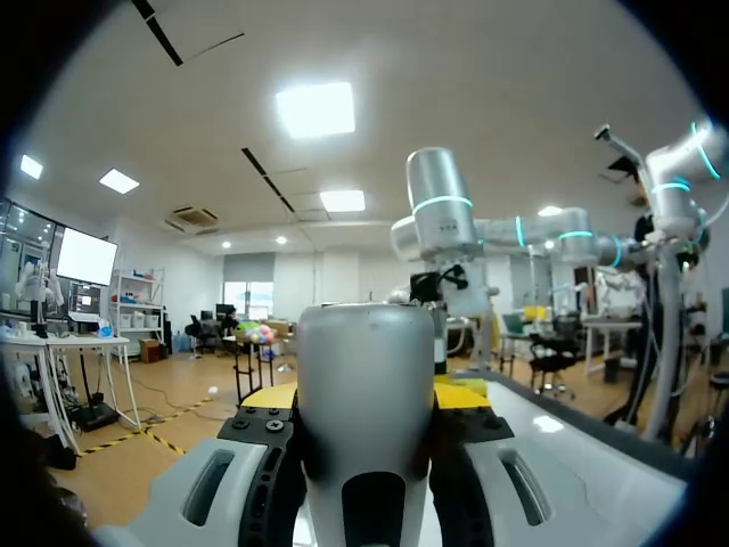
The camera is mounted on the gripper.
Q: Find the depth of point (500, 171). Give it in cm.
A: 244.9 centimeters
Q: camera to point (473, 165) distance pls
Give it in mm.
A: 2438 millimeters
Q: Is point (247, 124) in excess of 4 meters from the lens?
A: nope
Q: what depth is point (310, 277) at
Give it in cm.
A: 514.1 centimeters
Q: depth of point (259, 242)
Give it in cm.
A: 462.9 centimeters
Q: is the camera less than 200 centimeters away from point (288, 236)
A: nope
